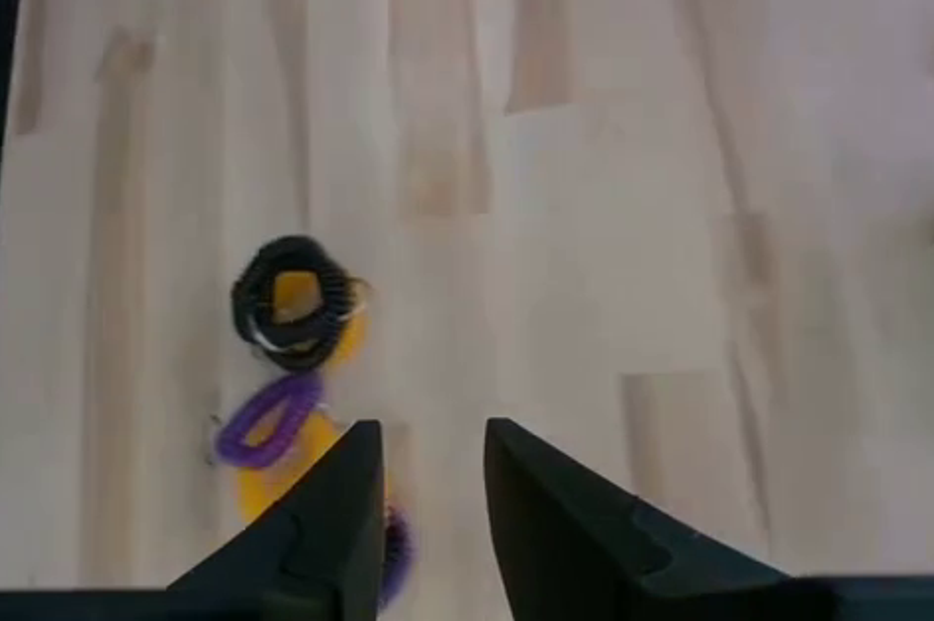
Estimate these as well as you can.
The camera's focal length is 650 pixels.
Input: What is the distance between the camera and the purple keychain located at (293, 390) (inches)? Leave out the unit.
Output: 11.3
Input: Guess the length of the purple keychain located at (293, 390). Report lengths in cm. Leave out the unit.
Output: 5.4
